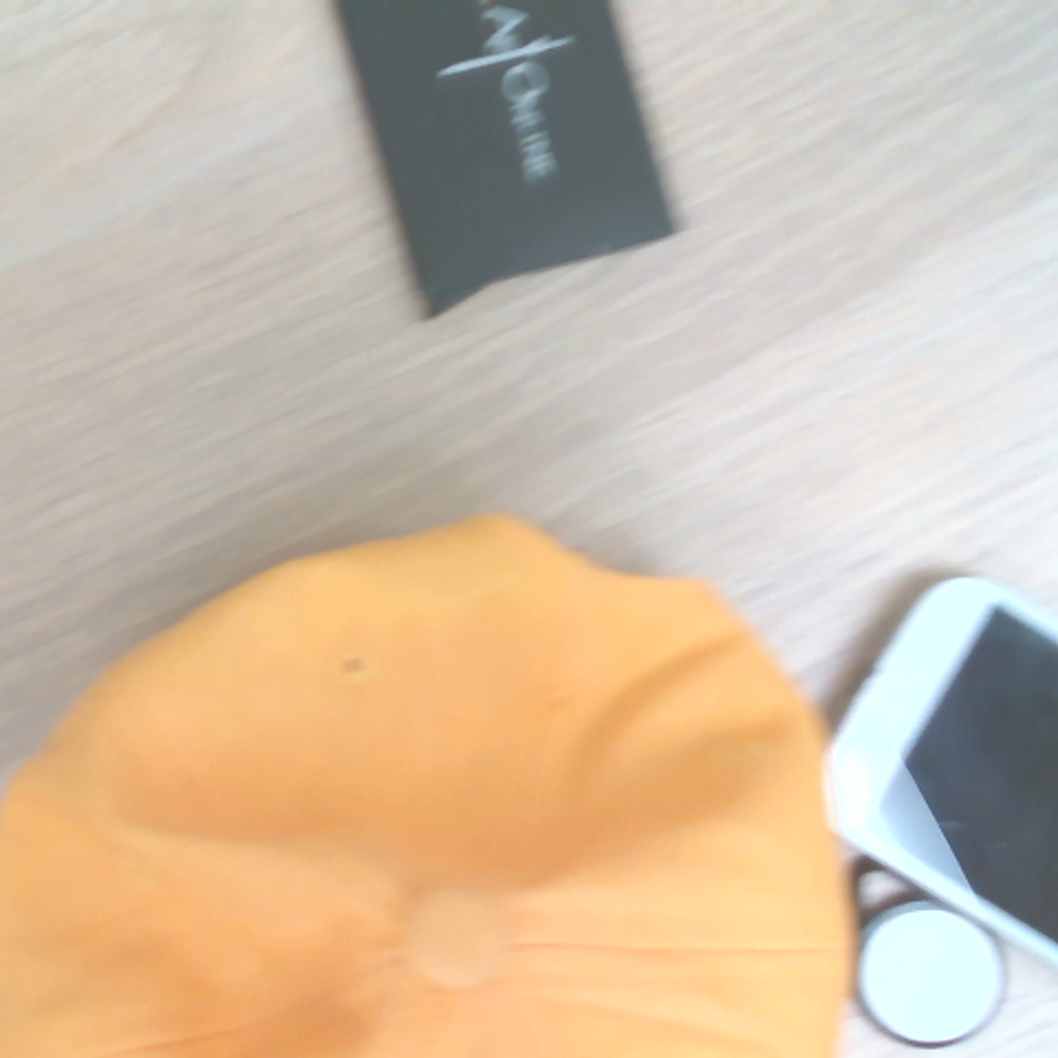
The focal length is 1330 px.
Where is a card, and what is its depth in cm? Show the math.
Pixel: (501, 135)
Edges: (380, 160), (632, 87)
Size in the image = sqrt((632 - 380)**2 + (160 - 87)**2) = 262 px
True size ~ 5.8 cm
Distance from the camera = focal length * true size / size in the image = 1330 * 5.8 / 262 = 29.4 cm
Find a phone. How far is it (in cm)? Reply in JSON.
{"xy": [990, 781], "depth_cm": 29.7}
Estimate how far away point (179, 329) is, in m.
0.304
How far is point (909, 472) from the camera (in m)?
0.306
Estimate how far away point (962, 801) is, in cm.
29.7
